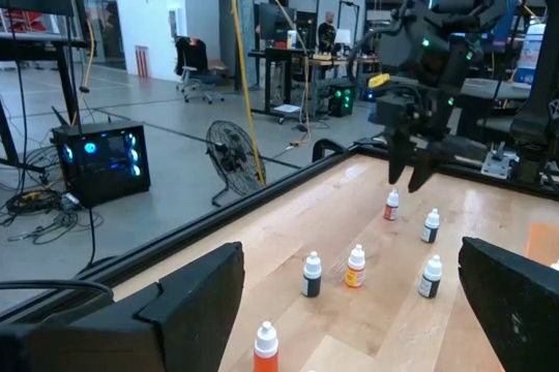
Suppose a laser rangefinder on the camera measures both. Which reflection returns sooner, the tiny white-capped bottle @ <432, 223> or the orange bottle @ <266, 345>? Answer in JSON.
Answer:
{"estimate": "the orange bottle"}
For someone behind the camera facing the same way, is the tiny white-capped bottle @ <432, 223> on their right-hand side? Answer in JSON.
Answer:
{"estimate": "yes"}
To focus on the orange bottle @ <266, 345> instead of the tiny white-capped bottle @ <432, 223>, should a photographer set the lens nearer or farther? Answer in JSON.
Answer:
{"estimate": "nearer"}
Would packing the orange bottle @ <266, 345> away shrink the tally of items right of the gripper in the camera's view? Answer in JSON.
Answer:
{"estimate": "no"}
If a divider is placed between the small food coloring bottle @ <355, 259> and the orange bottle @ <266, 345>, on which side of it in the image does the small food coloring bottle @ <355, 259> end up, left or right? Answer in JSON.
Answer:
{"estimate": "right"}
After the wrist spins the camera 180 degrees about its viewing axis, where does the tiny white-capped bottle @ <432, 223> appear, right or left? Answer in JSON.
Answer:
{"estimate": "left"}
